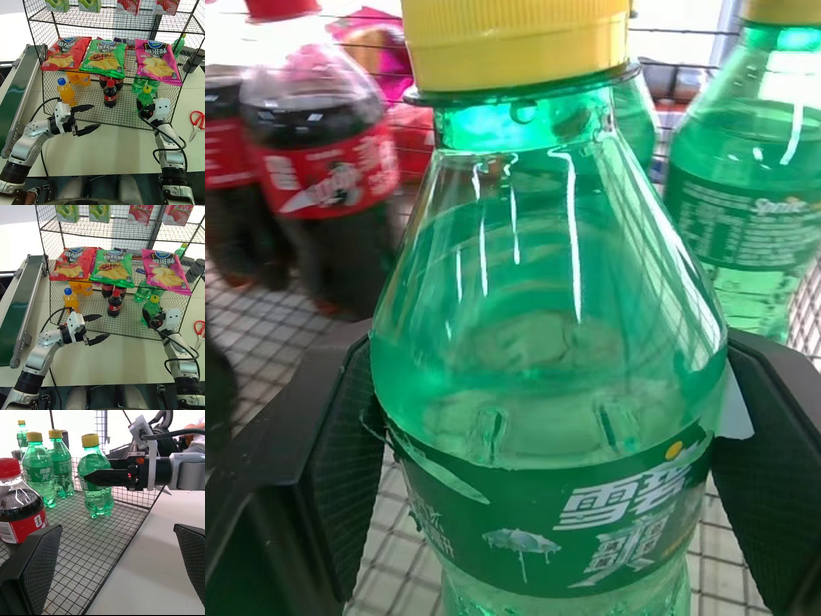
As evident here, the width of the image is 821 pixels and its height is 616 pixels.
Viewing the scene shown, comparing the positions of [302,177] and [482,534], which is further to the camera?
[302,177]

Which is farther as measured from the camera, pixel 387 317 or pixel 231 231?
pixel 231 231

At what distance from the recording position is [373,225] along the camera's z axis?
9.56 inches

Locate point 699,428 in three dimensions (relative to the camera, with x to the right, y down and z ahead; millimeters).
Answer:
(26, 17, 71)

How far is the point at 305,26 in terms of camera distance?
205mm

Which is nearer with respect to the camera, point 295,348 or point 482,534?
point 482,534

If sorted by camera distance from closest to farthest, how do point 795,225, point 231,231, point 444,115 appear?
point 444,115 < point 795,225 < point 231,231

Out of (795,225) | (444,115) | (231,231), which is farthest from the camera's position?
(231,231)

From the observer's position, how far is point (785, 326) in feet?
0.71

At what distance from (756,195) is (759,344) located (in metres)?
0.11

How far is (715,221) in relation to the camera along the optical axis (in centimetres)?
18.4

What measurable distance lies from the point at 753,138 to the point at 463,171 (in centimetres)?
14.0

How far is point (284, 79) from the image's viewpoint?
0.21 meters

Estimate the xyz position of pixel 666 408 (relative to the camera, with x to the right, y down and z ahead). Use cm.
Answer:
(2.0, 1.3, 6.7)

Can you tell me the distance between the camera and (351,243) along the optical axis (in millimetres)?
238

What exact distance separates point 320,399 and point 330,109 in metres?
0.18

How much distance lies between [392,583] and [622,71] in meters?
0.17

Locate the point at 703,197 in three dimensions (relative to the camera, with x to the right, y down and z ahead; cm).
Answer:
(6.8, -4.0, 18.3)

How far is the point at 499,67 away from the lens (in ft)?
0.18

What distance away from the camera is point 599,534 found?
0.07 meters

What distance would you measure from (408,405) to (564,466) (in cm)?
2.3

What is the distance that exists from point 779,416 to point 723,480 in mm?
19

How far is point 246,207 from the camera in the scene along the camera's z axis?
0.26 m
